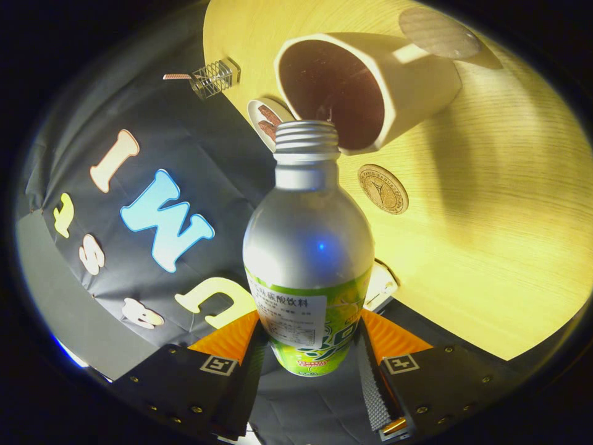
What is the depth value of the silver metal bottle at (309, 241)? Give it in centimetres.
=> Depth: 7.4 cm.
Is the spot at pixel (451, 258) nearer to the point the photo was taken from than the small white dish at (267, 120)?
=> yes
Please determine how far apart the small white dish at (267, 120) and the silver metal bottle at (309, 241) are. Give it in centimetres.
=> Looks like 46.4 cm.
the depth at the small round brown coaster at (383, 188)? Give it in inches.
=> I'd estimate 11.9 in.
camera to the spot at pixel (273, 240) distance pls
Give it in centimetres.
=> The depth is 7.7 cm.
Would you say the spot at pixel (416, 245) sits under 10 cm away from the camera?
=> no
